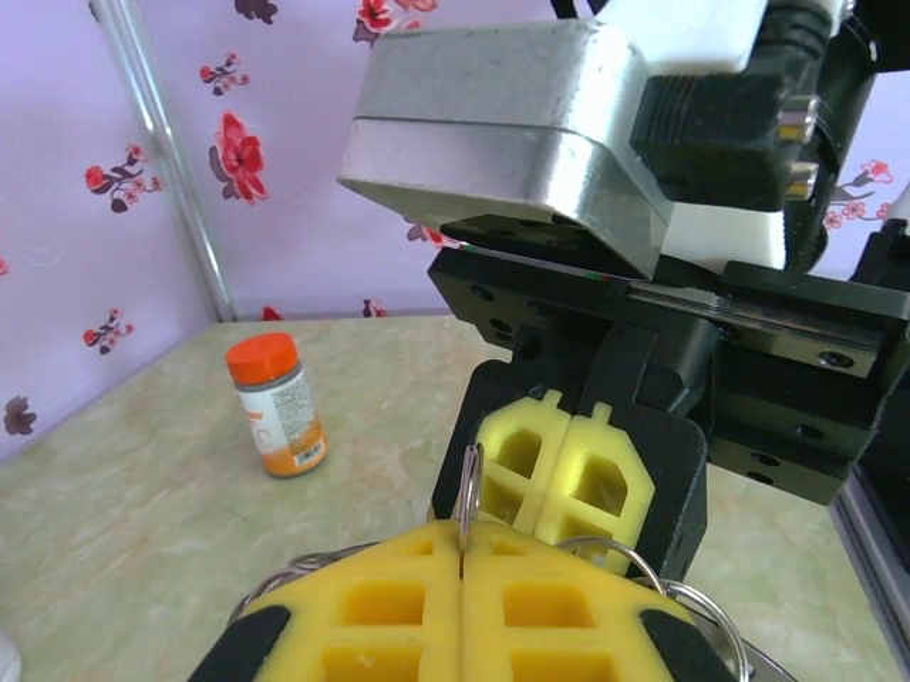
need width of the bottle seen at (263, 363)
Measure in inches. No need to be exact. Measured across, the bottle seen at (263, 363) comes to 2 inches.
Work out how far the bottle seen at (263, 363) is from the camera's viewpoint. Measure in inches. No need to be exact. The z-distance from the camera to the bottle seen at (263, 363) is 16 inches.
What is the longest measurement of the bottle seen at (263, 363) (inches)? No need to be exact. A ruler laid along the bottle seen at (263, 363) would read about 4 inches.
